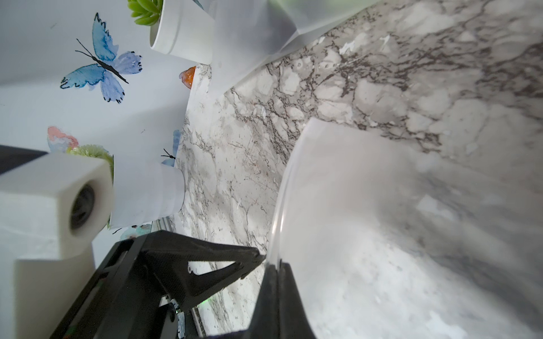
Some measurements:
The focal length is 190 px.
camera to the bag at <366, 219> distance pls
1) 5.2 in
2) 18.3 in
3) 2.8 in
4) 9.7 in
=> 1)
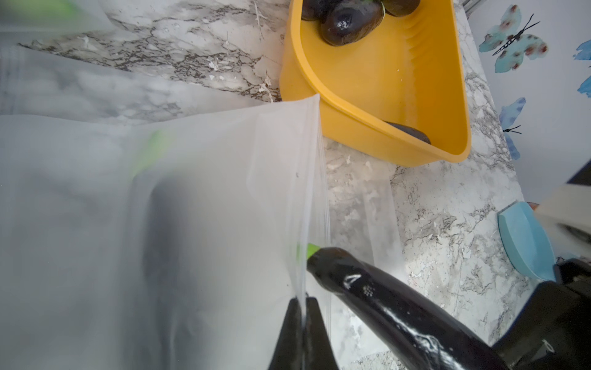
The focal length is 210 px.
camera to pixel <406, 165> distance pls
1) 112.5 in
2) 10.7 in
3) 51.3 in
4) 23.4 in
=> 2)
